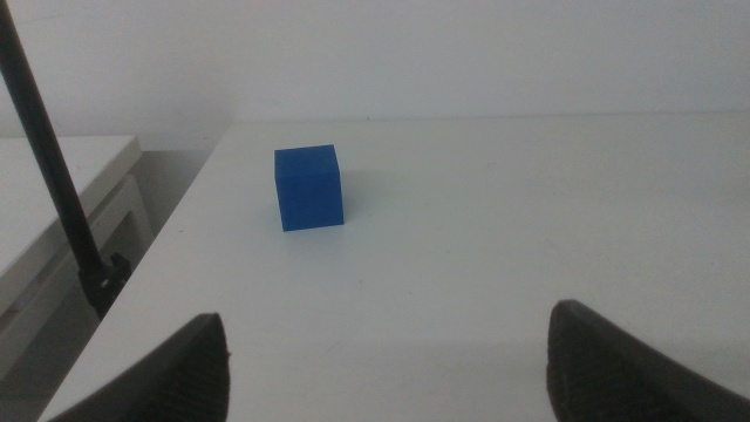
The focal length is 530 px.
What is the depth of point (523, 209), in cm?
46.3
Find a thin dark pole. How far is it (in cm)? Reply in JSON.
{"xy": [16, 70], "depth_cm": 40.1}
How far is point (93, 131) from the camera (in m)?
0.68
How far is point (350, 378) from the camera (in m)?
0.31
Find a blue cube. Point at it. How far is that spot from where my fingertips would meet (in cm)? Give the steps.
Where the fingertips would meet: at (392, 349), depth ≈ 11.9 cm
Blue cube: at (308, 176), depth ≈ 42.1 cm
Forward = object depth − fingertip depth = 42.1 − 11.9 = 30.2 cm
Right of the fingertips ≈ -5.6 cm
Down from the fingertips ≈ -5.9 cm
Total distance = √(forward² + right² + down²) = √(30.2² + (-5.6)² + (-5.9)²) = 31.3 cm
